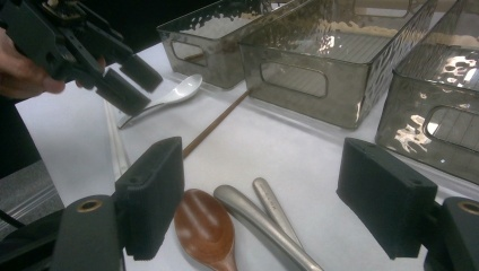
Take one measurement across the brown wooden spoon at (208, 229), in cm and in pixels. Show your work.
Real size ≈ 4.3 cm
Endpoints: (176, 232), (233, 228)
Apparent size = √((233 − 176)² + (232 − 228)²) = 57 px
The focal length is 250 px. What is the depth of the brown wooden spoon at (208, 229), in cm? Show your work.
Depth = focal length × real size ÷ apparent size = 250 × 4.3 ÷ 57 = 18.9 cm
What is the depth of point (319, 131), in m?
0.27
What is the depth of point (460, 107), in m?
0.17
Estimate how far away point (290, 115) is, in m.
0.29
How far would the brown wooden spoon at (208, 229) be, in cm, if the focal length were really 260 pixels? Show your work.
Depth = focal length × real size ÷ apparent size = 260 × 4.3 ÷ 57 = 19.6 cm
